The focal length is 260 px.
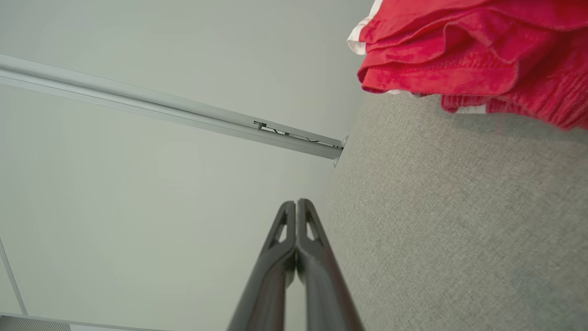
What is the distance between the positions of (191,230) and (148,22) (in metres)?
0.601

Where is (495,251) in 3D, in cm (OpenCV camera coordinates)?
(11.4, 4.8, 14.2)

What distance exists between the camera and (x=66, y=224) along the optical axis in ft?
2.624

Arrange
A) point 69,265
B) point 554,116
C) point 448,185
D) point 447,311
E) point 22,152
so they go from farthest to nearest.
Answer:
1. point 69,265
2. point 22,152
3. point 448,185
4. point 447,311
5. point 554,116

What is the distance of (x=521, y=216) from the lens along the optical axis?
13.4 centimetres

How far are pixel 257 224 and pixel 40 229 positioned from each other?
0.705 m

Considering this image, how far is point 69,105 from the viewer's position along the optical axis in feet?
2.225

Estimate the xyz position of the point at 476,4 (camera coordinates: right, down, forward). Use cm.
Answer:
(8.6, -7.6, 12.5)

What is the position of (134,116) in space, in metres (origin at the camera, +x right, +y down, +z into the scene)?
(-0.432, -0.132, 0.702)

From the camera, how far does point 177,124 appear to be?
0.721m

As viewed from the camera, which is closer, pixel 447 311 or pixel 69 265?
pixel 447 311

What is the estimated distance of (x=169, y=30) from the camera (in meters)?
0.637

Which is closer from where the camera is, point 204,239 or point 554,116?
point 554,116

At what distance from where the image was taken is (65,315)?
0.939 m

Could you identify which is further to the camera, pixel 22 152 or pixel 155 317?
pixel 155 317

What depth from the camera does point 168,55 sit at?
0.656 meters

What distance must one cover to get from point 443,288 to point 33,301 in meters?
1.391

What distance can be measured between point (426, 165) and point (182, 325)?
1.189 meters

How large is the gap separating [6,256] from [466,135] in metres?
1.332

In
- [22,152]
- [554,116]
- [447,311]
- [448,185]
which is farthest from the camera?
[22,152]

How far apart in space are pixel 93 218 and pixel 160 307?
0.440 metres

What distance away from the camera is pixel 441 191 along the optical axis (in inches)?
7.62

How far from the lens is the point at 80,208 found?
2.577ft
